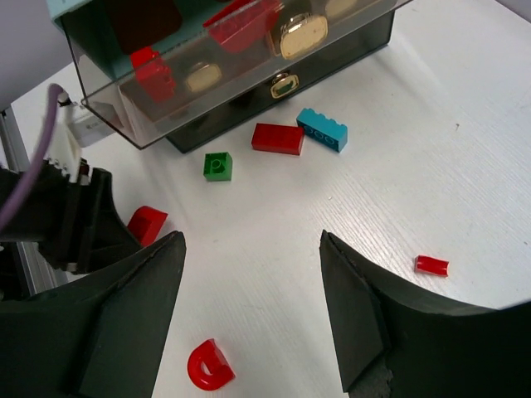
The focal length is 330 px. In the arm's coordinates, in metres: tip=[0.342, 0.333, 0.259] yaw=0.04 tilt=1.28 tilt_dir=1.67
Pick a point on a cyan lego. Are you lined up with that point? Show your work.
Cyan lego: at (325, 130)
Where the gripper would land if it went straight down: (303, 297)
Offset right in the picture ≈ 0.037 m
Offset up in the picture ≈ 0.192 m
Picture right, in the arm's axes = (cos(yaw), sin(yaw)) = (cos(0.04), sin(0.04)) = (0.999, 0.040)
Picture up, in the arm's axes = (-sin(yaw), cos(yaw)) = (-0.040, 0.999)
Move = offset right * picture right + offset up * picture up = 0.037 * (0.999, 0.040) + 0.192 * (-0.040, 0.999) = (0.029, 0.193) m
Goal = tip + move = (0.342, 0.333) + (0.029, 0.193) = (0.371, 0.526) m
Distance to move = sqrt(0.029^2 + 0.193^2) = 0.195 m
Lined up (within 0.02 m)? 0.195 >= 0.02, so no
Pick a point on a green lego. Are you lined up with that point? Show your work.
Green lego: at (218, 163)
Where the gripper would land if it went straight down: (303, 297)
Offset right in the picture ≈ -0.105 m
Offset up in the picture ≈ 0.171 m
Picture right, in the arm's axes = (cos(yaw), sin(yaw)) = (cos(0.04), sin(0.04)) = (0.999, 0.040)
Picture up, in the arm's axes = (-sin(yaw), cos(yaw)) = (-0.040, 0.999)
Move = offset right * picture right + offset up * picture up = -0.105 * (0.999, 0.040) + 0.171 * (-0.040, 0.999) = (-0.112, 0.167) m
Goal = tip + move = (0.342, 0.333) + (-0.112, 0.167) = (0.230, 0.500) m
Distance to move = sqrt((-0.112)^2 + 0.167^2) = 0.201 m
Lined up (within 0.02 m)? 0.201 >= 0.02, so no
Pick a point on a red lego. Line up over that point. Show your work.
Red lego: at (277, 138)
Where the gripper would land if it went straight down: (303, 297)
Offset right in the picture ≈ -0.025 m
Offset up in the picture ≈ 0.196 m
Picture right, in the arm's axes = (cos(yaw), sin(yaw)) = (cos(0.04), sin(0.04)) = (0.999, 0.040)
Picture up, in the arm's axes = (-sin(yaw), cos(yaw)) = (-0.040, 0.999)
Move = offset right * picture right + offset up * picture up = -0.025 * (0.999, 0.040) + 0.196 * (-0.040, 0.999) = (-0.033, 0.195) m
Goal = tip + move = (0.342, 0.333) + (-0.033, 0.195) = (0.309, 0.528) m
Distance to move = sqrt((-0.033)^2 + 0.195^2) = 0.198 m
Lined up before the move (within 0.02 m)? 0.198 >= 0.02, so no
